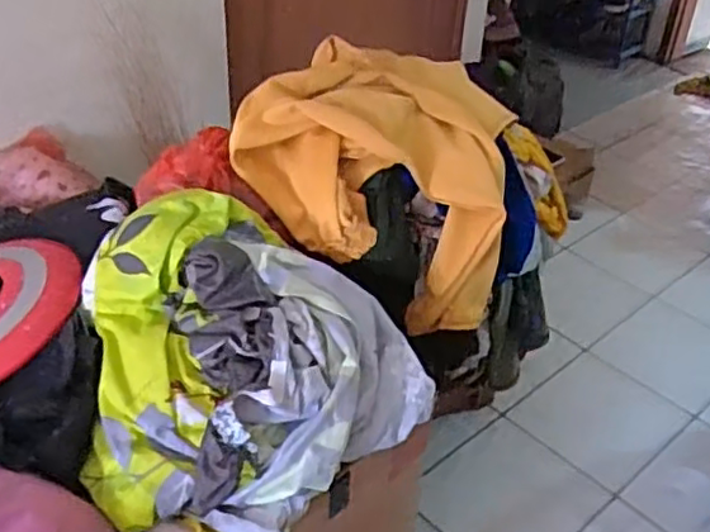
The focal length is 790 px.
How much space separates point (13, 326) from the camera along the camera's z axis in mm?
1036

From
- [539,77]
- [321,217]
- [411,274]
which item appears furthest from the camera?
[539,77]

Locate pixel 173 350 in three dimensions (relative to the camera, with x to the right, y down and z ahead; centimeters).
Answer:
(-22.1, 10.2, 96.5)

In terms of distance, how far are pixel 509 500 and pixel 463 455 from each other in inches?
5.07

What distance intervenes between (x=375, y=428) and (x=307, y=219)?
320mm

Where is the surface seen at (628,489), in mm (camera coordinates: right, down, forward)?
(567, 465, 1610)

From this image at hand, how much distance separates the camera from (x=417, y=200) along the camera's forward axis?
1.184 m

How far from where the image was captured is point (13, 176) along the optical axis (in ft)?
4.654

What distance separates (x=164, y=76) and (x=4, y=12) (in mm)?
313

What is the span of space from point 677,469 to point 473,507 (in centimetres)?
46.6

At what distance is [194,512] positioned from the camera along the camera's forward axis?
34.82 inches

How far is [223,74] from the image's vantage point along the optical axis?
5.510 feet

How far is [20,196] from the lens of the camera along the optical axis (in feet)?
4.654

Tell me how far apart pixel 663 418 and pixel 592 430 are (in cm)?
17.5

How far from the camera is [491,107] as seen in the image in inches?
50.10

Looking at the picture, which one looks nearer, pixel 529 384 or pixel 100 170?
pixel 100 170

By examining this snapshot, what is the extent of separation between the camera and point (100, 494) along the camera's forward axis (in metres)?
0.911

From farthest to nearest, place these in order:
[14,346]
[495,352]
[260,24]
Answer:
[260,24] → [495,352] → [14,346]

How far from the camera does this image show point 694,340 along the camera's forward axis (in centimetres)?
205.3

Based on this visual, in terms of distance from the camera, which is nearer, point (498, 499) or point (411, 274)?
point (411, 274)

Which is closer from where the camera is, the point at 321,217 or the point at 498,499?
the point at 321,217

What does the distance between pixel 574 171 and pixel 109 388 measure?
5.954 feet

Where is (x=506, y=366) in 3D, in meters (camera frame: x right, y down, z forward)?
(0.297, 0.198, 1.531)
